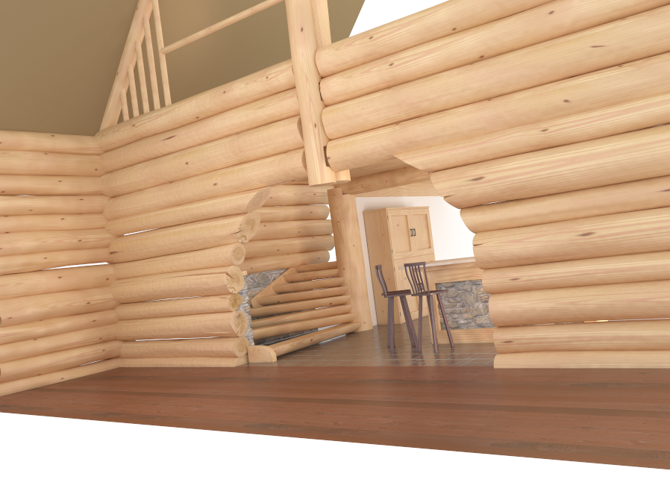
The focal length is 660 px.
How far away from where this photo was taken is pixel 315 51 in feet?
30.7

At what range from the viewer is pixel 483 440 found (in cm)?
514

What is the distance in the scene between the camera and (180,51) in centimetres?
1285

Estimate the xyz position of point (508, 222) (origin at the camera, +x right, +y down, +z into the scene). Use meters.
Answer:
(2.05, -0.35, 7.85)

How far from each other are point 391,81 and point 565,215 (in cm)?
288

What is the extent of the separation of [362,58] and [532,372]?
4607 mm

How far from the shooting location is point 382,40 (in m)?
8.62

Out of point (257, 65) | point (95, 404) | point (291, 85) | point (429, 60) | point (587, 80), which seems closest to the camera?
point (587, 80)

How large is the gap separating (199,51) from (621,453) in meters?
11.2

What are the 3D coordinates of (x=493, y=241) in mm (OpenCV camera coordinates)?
(1876, -119, 7848)

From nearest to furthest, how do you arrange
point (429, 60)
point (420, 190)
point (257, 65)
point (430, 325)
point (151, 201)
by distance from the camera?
point (429, 60), point (430, 325), point (151, 201), point (257, 65), point (420, 190)

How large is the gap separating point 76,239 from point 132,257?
3.38 feet

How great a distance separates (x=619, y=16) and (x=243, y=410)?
19.2 ft

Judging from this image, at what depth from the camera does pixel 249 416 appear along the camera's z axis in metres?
7.01

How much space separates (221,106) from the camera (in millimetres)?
10531

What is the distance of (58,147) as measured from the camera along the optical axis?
11846 mm

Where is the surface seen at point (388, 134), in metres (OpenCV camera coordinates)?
(0.69, -1.52, 8.63)

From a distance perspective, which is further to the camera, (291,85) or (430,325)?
(430,325)

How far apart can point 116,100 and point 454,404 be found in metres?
8.94

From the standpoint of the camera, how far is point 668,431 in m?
4.80

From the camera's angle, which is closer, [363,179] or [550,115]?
[550,115]

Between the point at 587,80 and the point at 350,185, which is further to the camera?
the point at 350,185

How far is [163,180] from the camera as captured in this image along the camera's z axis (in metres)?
11.5
